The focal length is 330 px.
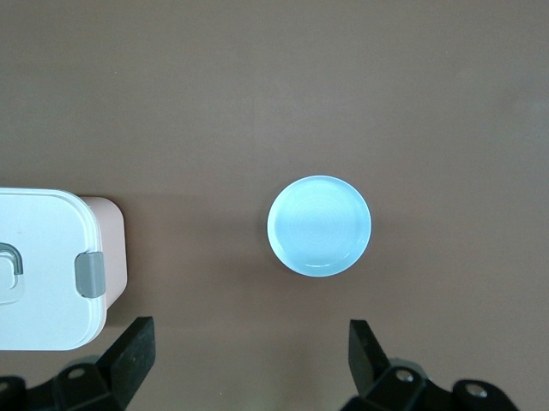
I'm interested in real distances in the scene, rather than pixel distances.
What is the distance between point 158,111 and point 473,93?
55.1 centimetres

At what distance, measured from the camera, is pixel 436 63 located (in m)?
0.56

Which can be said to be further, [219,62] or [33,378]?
[33,378]

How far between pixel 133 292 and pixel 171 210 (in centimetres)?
18.0

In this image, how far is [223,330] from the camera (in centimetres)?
64.1

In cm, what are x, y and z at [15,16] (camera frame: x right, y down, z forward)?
(-44.6, -32.5, 56.4)

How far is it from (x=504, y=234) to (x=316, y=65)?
45.9cm

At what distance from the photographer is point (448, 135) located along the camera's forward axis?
582 millimetres

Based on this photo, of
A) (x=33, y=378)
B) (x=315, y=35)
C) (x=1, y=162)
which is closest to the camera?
(x=315, y=35)

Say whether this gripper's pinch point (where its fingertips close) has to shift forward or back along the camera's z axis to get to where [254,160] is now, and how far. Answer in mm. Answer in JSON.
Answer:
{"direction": "forward", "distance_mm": 430}

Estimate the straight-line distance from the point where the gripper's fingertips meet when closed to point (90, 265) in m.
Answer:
0.39

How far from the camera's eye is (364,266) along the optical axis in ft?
2.03

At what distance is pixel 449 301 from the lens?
626 mm

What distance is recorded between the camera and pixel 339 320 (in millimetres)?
634

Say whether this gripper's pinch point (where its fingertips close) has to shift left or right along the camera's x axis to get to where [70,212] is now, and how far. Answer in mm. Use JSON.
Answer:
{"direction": "left", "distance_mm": 274}

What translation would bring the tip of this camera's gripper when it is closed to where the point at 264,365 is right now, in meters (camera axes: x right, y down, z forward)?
(-0.013, 0.252, 0.486)

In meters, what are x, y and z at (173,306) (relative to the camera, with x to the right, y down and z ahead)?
(-0.198, 0.193, 0.636)

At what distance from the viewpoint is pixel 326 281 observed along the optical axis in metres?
0.62

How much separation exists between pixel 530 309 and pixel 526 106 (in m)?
0.38

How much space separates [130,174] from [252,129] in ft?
0.77

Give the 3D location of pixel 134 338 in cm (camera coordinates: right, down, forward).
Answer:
(-5.6, 5.2, 12.9)

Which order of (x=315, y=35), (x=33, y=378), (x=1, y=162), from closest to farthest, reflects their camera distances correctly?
(x=315, y=35), (x=1, y=162), (x=33, y=378)

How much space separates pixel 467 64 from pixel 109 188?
2.197ft

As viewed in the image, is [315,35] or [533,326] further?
[533,326]

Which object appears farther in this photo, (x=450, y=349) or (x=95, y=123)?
(x=450, y=349)

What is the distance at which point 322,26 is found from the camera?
1.834 feet

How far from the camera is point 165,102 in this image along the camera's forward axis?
581 millimetres
